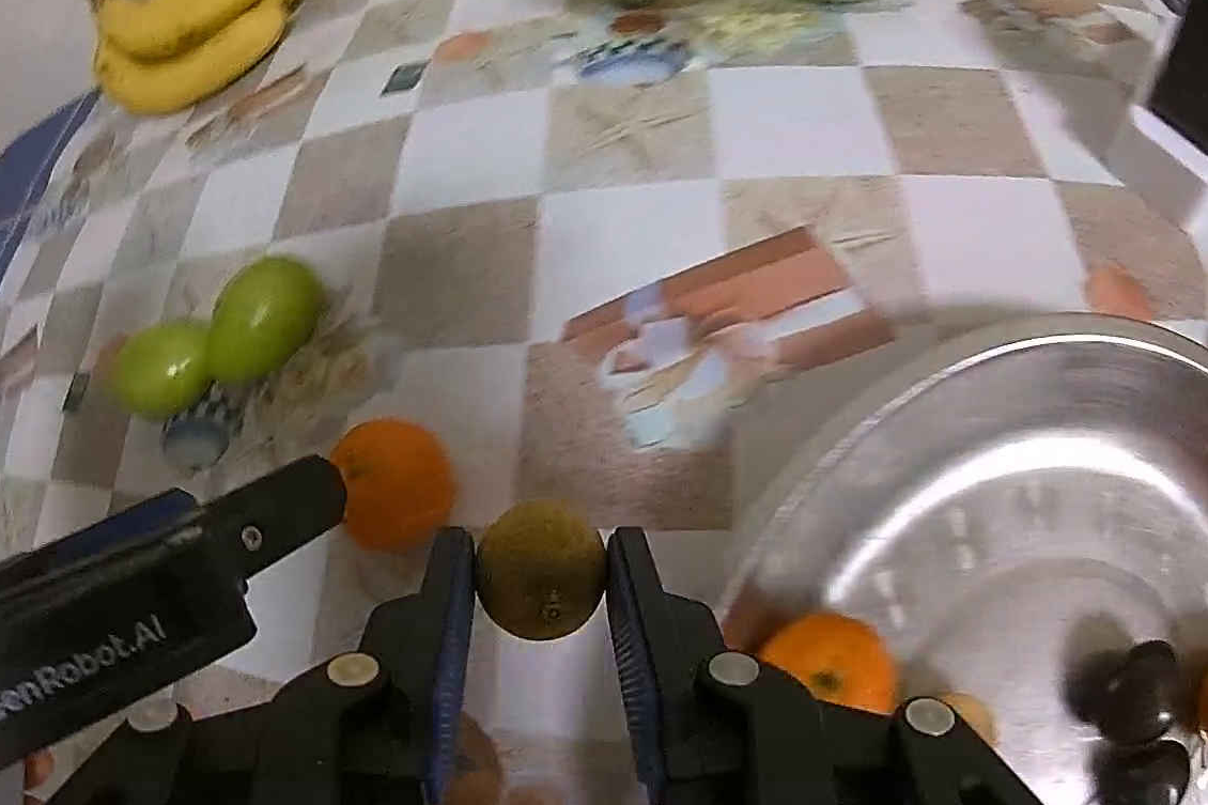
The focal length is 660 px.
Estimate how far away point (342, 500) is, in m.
0.156
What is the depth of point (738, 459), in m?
0.178
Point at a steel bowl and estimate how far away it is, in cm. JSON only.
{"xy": [1016, 392], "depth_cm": 13.9}
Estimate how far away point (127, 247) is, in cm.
32.4
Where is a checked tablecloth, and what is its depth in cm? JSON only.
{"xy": [622, 221], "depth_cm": 22.1}
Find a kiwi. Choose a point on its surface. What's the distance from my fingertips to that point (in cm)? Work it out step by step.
Where the fingertips would meet: pixel (537, 559), depth ≈ 12.9 cm
Kiwi: pixel (541, 569), depth ≈ 10.9 cm
Ahead = object depth - fingertip depth = 10.9 - 12.9 = -2.0 cm
Right of the fingertips ≈ 0.0 cm
Down from the fingertips ≈ -0.4 cm
Straight-line distance = √(ahead² + right² + down²) = √((-2.0)² + 0.0² + (-0.4)²) = 2.0 cm
